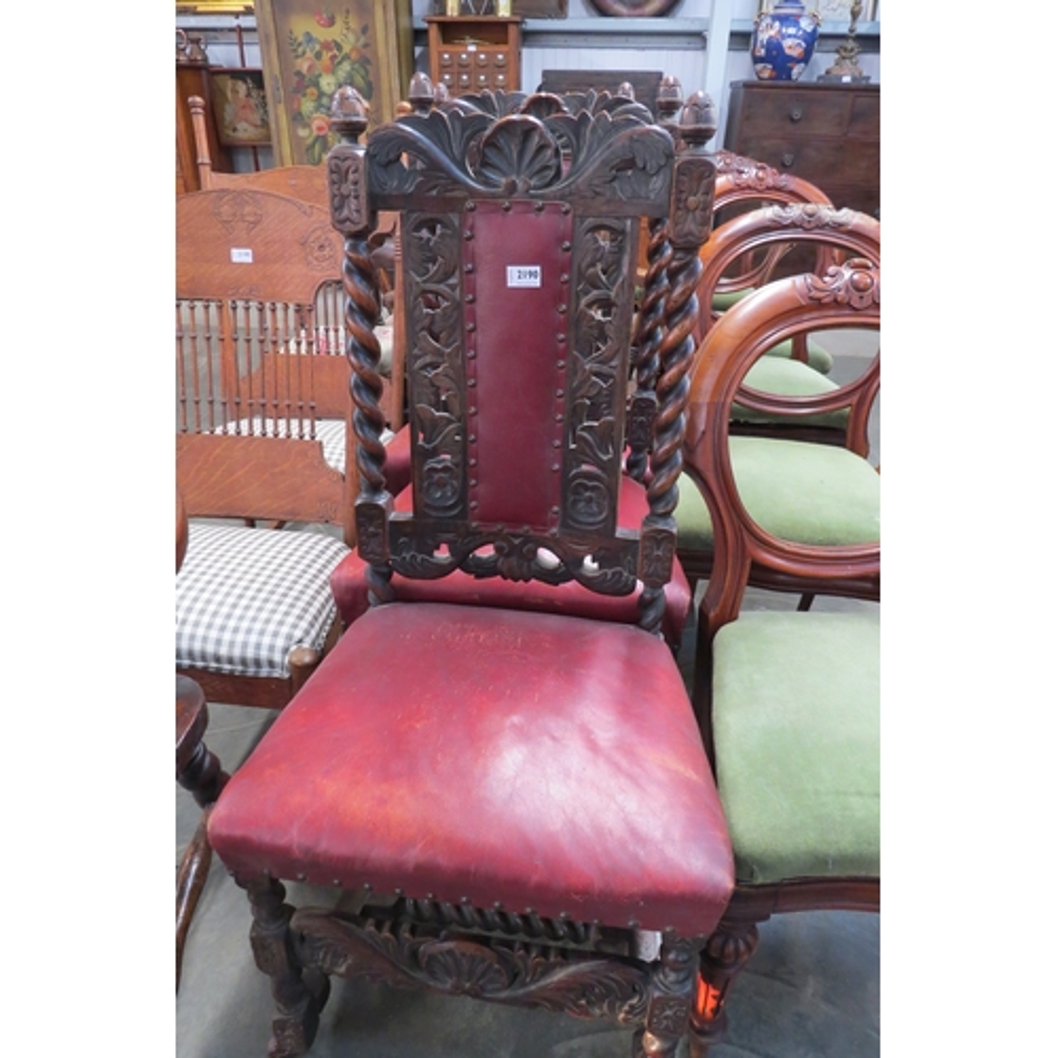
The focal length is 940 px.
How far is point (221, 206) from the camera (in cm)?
159.3
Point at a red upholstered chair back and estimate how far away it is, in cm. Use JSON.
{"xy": [521, 335], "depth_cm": 118.4}
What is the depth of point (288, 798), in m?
1.037
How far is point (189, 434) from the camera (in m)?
1.654
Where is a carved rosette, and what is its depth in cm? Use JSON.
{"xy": [809, 216], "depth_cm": 154.6}
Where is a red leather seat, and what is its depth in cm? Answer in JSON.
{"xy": [498, 748], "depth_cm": 106.4}
